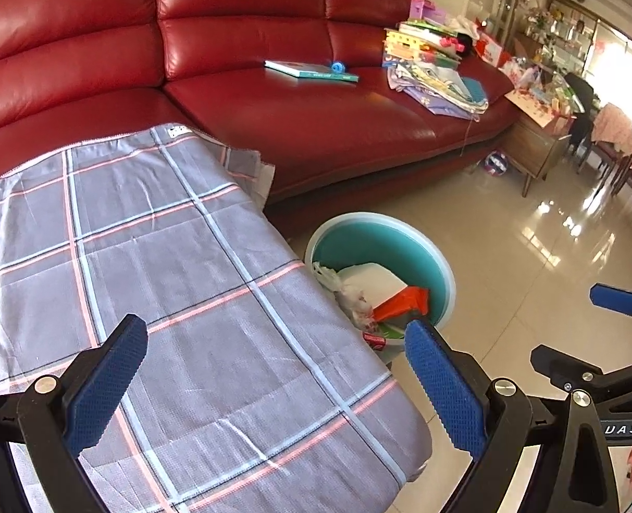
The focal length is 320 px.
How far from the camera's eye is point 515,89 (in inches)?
55.87

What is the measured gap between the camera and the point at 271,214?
2.466 ft

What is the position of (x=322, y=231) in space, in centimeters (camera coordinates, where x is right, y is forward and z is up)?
(1.0, 47.9, 3.8)

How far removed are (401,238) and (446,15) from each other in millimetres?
1589

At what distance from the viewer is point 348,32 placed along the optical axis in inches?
46.48

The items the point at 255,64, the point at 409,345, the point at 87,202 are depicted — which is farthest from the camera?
the point at 255,64

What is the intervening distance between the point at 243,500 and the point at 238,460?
36mm

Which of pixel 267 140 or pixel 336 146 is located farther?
pixel 336 146

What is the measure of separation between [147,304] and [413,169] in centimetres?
98.1

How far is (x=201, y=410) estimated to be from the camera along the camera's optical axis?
235 millimetres

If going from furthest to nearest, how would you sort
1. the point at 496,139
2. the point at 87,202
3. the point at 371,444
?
the point at 496,139, the point at 87,202, the point at 371,444

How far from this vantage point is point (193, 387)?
0.809 feet

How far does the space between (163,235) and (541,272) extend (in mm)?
1553

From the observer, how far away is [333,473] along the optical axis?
0.732 ft

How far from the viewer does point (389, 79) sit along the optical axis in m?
1.14

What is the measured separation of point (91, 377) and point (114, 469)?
0.681ft

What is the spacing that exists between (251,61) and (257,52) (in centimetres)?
4.4

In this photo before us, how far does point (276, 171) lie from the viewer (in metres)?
0.65

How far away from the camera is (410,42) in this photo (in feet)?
3.90

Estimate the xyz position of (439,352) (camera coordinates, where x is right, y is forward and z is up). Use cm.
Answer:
(3.8, 9.0, -3.0)

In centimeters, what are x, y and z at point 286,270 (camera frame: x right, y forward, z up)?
(-3.2, 35.0, -1.6)

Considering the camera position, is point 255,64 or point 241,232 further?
point 255,64

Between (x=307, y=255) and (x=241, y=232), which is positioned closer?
(x=241, y=232)
